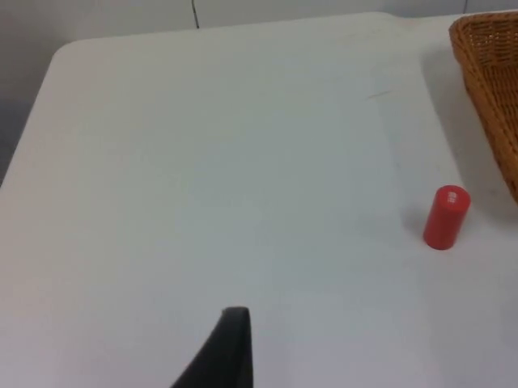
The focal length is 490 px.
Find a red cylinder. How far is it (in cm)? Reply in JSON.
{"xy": [452, 201], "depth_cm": 42.7}
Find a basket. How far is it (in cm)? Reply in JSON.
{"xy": [484, 40], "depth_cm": 61.4}
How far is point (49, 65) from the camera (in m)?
0.71
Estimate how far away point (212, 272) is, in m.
0.46
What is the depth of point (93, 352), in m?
0.42
